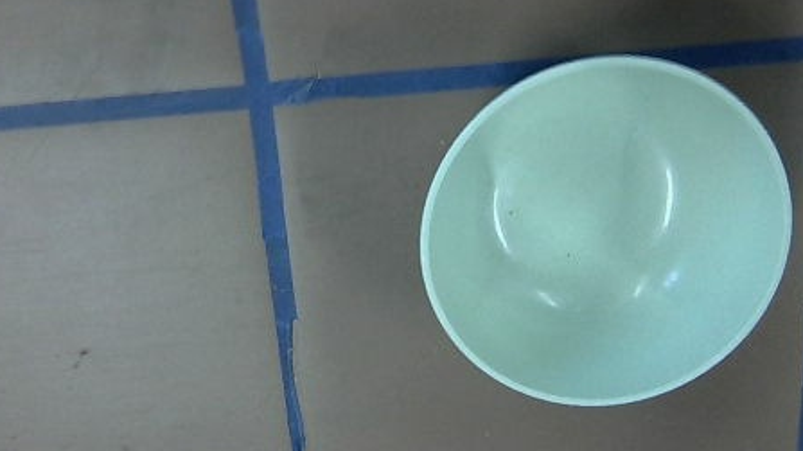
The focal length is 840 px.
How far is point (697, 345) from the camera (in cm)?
32.7
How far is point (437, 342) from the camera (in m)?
0.377
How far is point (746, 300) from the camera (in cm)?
31.7
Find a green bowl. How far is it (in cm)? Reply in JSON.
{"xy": [606, 229], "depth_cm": 35.8}
